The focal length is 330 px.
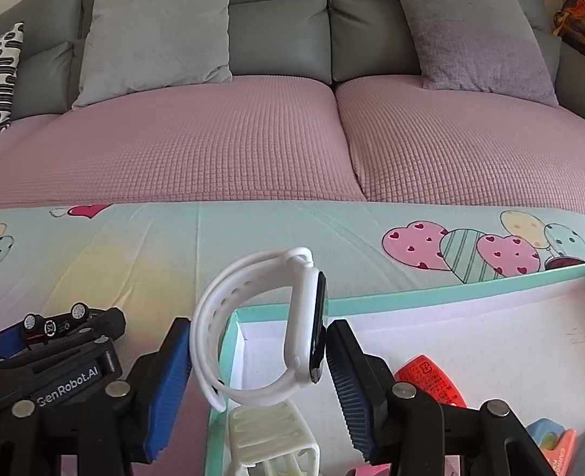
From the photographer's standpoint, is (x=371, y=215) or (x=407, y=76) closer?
(x=371, y=215)

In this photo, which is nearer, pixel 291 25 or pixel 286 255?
pixel 286 255

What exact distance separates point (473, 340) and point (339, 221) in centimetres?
14.9

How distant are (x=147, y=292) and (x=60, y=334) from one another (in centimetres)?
7.4

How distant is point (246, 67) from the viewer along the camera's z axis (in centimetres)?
74.3

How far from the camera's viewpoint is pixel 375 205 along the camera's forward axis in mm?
303

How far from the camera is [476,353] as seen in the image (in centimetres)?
17.4

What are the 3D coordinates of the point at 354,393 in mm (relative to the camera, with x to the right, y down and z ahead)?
(18, 42, 82)

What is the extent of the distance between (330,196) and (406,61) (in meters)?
0.562

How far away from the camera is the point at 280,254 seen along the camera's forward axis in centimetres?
12.3

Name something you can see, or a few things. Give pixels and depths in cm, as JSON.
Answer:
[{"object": "white smartwatch", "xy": [294, 333], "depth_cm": 10.2}, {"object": "teal-rimmed box", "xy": [413, 297], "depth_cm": 18.3}]

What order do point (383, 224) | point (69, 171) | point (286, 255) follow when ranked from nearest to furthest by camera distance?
point (286, 255)
point (383, 224)
point (69, 171)

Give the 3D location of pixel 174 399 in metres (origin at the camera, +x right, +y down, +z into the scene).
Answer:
(-0.034, 0.047, 0.084)

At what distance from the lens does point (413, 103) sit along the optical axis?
0.534 meters

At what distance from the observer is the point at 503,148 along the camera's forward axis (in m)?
0.392

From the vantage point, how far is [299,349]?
10.0cm

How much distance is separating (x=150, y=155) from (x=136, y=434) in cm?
40.8

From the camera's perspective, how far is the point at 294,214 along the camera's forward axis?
0.295 m
